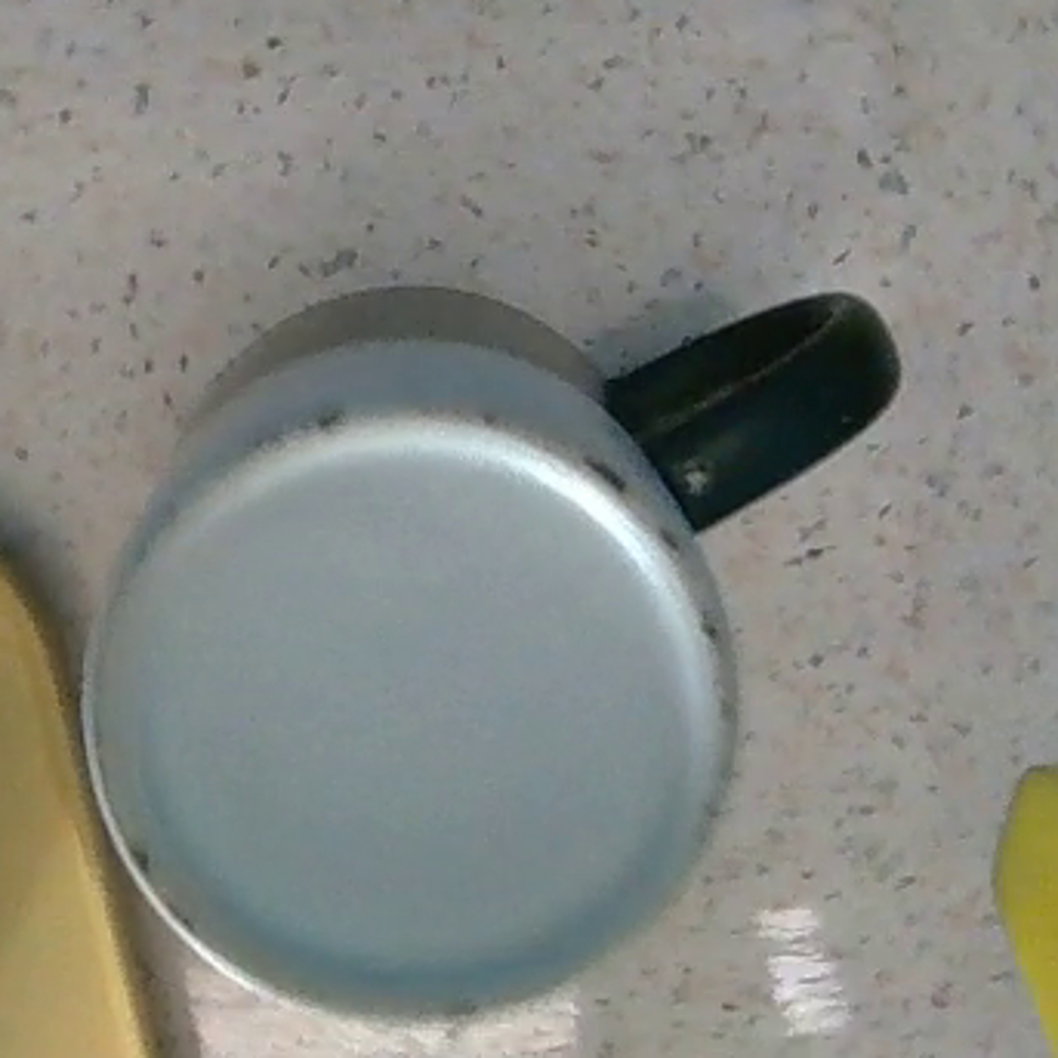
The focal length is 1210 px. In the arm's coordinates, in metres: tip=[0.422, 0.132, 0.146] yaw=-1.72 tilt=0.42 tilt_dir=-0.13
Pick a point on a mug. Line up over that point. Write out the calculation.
Mug: pixel (421, 698)
Spot straight below the gripper: (397, 713)
Error right in the picture ≈ 0.003 m
Error up in the picture ≈ 0.001 m
Picture right, in the arm's axes = (cos(yaw), sin(yaw)) = (cos(-1.72), sin(-1.72)) = (-0.149, -0.989)
Picture up, in the arm's axes = (-sin(yaw), cos(yaw)) = (0.989, -0.149)
Move = error right * picture right + error up * picture up = 0.003 * (-0.149, -0.989) + 0.001 * (0.989, -0.149) = (0.001, -0.003) m
Target = tip + move = (0.422, 0.132) + (0.001, -0.003) = (0.423, 0.129) m
Distance to move = sqrt(0.001^2 + (-0.003)^2) = 0.003 m
Lined up before the move (within 0.02 m)? 0.003 < 0.02, so yes
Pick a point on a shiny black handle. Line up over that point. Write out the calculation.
Shiny black handle: pixel (775, 390)
Spot straight below the gripper: (397, 713)
Error right in the picture ≈ 0.050 m
Error up in the picture ≈ 0.031 m
Picture right, in the arm's axes = (cos(yaw), sin(yaw)) = (cos(-1.72), sin(-1.72)) = (-0.149, -0.989)
Picture up, in the arm's axes = (-sin(yaw), cos(yaw)) = (0.989, -0.149)
Move = error right * picture right + error up * picture up = 0.050 * (-0.149, -0.989) + 0.031 * (0.989, -0.149) = (0.023, -0.054) m
Target = tip + move = (0.422, 0.132) + (0.023, -0.054) = (0.445, 0.078) m
Distance to move = sqrt(0.023^2 + (-0.054)^2) = 0.059 m
Lined up before the move (within 0.02 m)? 0.059 >= 0.02, so no
